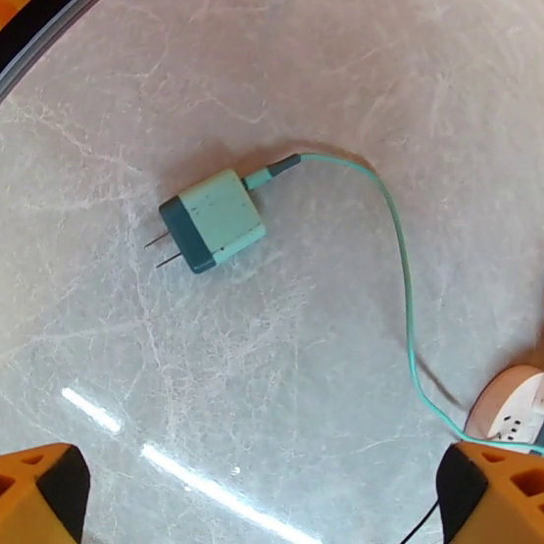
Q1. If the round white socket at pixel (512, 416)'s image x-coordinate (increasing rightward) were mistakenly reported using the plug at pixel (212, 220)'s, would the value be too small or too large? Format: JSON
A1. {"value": "too small"}

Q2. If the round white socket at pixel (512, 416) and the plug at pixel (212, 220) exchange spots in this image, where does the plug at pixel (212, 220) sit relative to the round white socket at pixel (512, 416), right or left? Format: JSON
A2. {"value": "right"}

